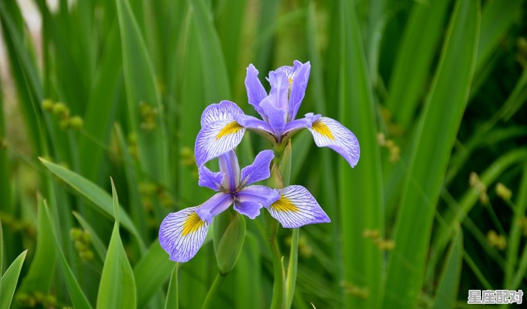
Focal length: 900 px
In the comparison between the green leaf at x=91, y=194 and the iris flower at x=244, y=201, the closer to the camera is the iris flower.
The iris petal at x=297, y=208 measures 1.9 cm across.
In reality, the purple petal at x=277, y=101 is 1.2 cm wide.
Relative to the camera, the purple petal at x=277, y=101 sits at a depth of 42.7 cm.
